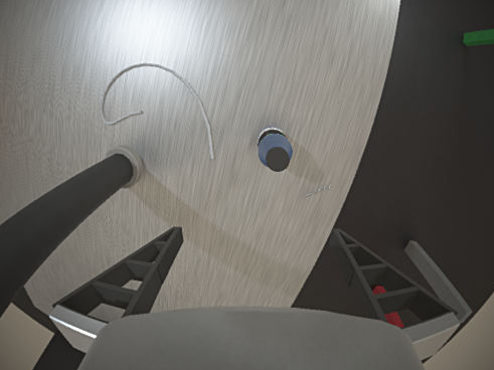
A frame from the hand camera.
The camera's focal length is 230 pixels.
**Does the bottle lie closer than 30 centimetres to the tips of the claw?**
Yes

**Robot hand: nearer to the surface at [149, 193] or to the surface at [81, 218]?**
Closer one's the surface at [81, 218].

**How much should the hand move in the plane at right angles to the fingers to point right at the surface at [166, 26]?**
Move the gripper 16.7 centimetres to the left and 21.1 centimetres up.

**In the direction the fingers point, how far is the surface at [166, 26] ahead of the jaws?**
The surface at [166, 26] is 31.5 centimetres ahead.

